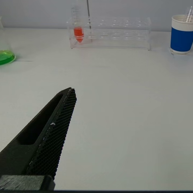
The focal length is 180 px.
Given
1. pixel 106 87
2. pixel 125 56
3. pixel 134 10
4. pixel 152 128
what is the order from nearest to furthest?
1. pixel 152 128
2. pixel 106 87
3. pixel 125 56
4. pixel 134 10

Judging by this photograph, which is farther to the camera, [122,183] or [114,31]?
[114,31]

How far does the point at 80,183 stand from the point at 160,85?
9.70 inches

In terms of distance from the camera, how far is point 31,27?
0.724m

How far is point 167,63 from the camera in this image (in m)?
0.431

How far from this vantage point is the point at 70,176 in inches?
8.79

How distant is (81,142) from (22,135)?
18.0 cm

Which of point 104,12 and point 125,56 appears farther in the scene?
point 104,12

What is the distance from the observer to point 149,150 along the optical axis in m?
0.237

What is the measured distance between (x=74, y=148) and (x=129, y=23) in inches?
21.31

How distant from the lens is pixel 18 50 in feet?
1.809

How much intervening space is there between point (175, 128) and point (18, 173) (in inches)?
9.69

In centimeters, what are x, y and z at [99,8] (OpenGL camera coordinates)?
(1.2, 31.4, -63.4)

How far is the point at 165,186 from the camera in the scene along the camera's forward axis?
196mm

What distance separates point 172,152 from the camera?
0.754 feet

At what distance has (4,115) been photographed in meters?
0.327

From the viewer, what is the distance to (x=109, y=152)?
0.242m

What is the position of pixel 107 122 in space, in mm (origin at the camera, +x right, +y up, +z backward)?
(20, -43, -289)

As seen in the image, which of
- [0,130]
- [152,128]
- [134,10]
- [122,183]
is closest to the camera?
[122,183]

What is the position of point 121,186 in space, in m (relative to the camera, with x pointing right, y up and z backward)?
(0.030, -0.107, -0.204)

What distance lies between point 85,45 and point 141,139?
0.376m

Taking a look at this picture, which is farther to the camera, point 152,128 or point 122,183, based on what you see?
point 152,128

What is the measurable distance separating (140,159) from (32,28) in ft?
2.166
